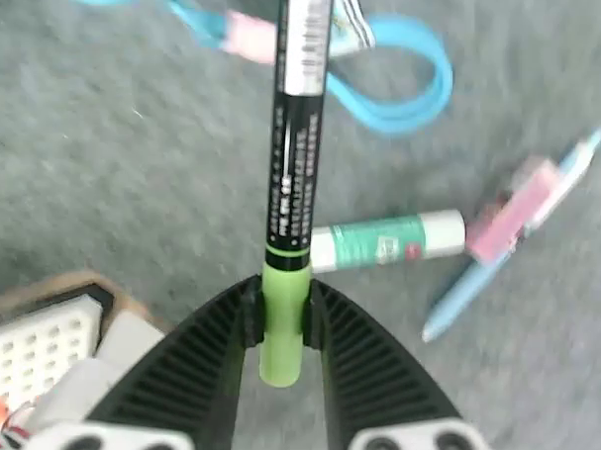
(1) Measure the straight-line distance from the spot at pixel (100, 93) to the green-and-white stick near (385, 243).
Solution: 5.9 in
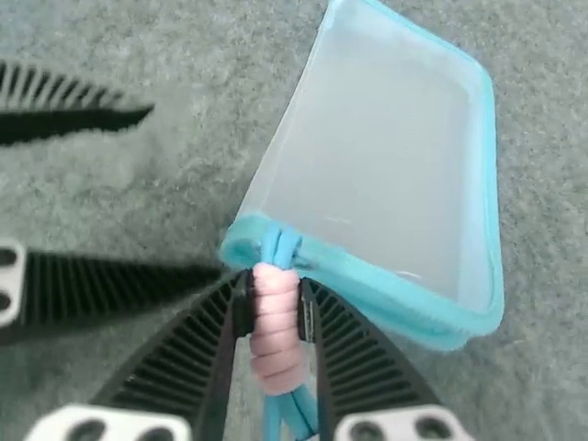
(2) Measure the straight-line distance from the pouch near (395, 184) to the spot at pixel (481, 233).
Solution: 2.5 in
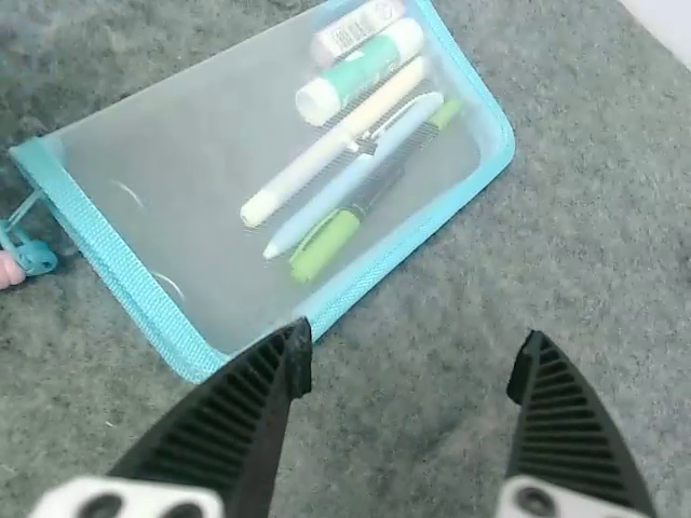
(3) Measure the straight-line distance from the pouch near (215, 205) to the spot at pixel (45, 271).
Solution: 2.8 in
